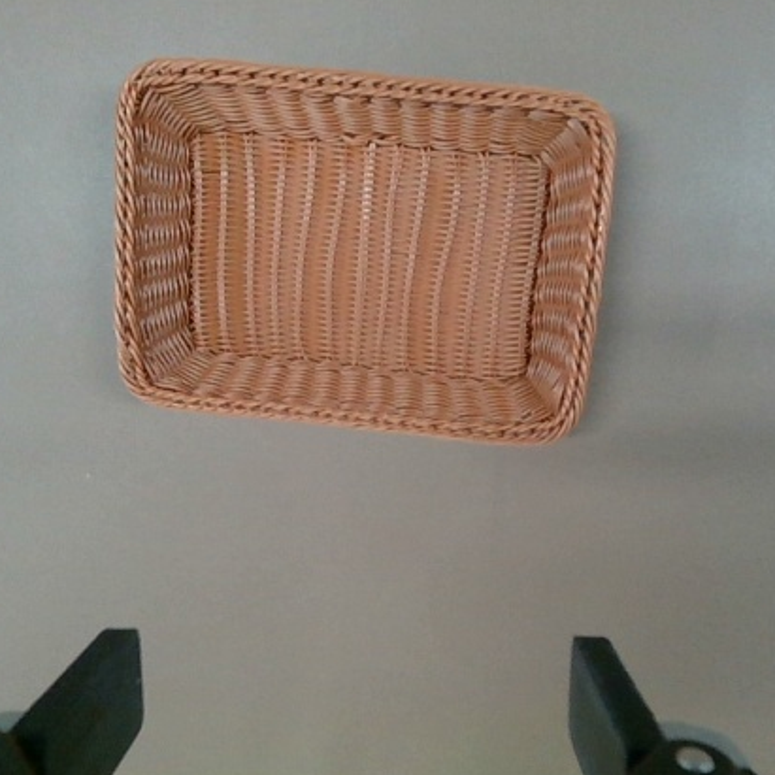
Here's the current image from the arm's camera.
Question: The brown basket at <353, 249>: lateral and vertical shift needed to align the TCP? Tell me briefly.
Answer: You'd go 3.0 cm to the left and 14.3 cm up.

Question: The brown basket at <353, 249>: still ahead of the fingertips after they advance 30 cm in the direction they face? (yes/no)
Answer: yes

